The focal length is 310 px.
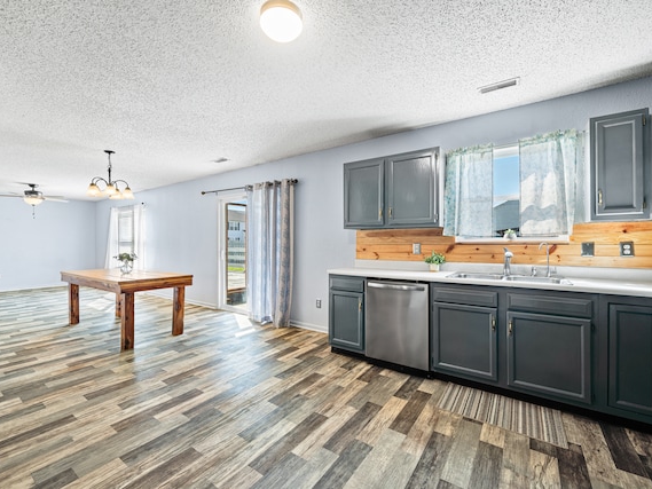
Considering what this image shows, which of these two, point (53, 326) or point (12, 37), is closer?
point (12, 37)

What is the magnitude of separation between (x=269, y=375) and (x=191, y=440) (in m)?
0.96

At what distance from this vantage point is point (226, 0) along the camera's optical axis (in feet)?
5.08

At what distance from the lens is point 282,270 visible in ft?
13.9

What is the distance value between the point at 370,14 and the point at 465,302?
2.11m

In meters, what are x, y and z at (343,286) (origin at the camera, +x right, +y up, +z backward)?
(0.18, -0.44, -3.22)

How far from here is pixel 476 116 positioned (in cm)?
299

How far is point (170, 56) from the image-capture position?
202 cm

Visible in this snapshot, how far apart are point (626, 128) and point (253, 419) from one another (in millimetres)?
3254

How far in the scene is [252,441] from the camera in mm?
1851

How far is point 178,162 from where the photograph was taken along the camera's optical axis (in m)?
4.59

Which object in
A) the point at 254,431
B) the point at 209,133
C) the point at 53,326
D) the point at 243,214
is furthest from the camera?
the point at 243,214

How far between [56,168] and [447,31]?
5.91m

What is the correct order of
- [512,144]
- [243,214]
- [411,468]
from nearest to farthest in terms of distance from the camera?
[411,468] < [512,144] < [243,214]

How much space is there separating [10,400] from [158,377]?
38.7 inches

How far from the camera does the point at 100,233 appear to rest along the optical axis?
331 inches

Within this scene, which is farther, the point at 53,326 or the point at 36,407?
the point at 53,326

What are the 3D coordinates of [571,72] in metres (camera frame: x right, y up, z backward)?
(1.78, 1.25, -2.24)

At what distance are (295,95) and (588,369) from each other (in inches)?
116

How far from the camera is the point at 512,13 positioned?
1662mm

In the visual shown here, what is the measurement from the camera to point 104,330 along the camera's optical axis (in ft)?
13.5

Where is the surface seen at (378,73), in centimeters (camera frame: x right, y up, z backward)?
(39, 125, -225)

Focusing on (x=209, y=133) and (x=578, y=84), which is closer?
(x=578, y=84)
